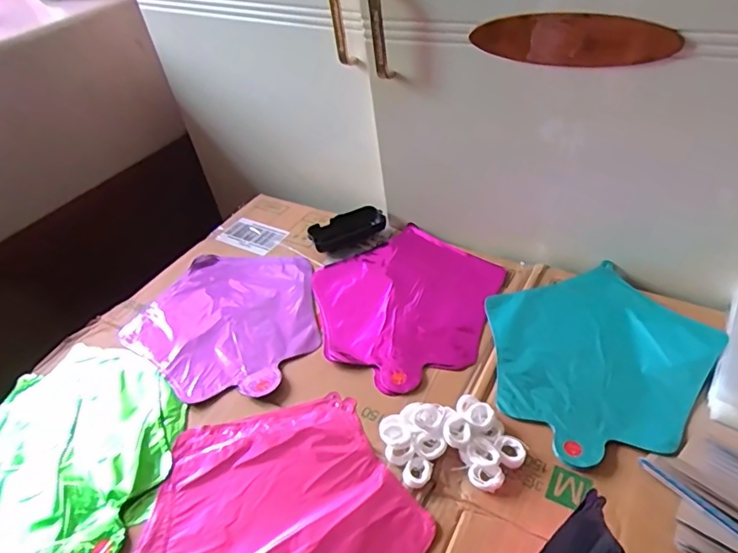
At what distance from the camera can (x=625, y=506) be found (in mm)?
430

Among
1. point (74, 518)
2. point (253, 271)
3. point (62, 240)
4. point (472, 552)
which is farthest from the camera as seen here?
point (62, 240)

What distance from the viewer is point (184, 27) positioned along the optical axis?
99.1cm

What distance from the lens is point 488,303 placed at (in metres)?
0.62

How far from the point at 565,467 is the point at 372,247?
0.39 metres

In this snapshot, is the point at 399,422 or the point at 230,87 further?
the point at 230,87

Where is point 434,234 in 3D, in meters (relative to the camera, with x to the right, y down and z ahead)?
(0.095, -0.061, 0.749)

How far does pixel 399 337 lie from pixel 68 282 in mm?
860

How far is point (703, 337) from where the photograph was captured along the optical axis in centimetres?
54.1

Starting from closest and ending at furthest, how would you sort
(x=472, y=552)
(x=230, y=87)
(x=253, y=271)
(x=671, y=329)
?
(x=472, y=552), (x=671, y=329), (x=253, y=271), (x=230, y=87)

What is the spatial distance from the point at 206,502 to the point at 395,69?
0.51 meters

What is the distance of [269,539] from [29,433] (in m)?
0.32

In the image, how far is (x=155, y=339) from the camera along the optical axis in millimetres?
642

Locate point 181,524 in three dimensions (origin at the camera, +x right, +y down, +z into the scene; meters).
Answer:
(-0.166, 0.220, 0.467)

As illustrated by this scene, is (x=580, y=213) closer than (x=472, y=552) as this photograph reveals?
No

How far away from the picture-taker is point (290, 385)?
562mm

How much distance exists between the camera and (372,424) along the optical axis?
0.52m

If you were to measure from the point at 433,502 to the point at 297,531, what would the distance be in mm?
119

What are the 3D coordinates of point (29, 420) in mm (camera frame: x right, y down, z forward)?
(-379, 161, 592)

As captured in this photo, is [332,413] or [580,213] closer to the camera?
[332,413]

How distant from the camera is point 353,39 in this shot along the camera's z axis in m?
0.65

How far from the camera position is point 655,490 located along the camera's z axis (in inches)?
17.11

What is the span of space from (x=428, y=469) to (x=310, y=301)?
271mm
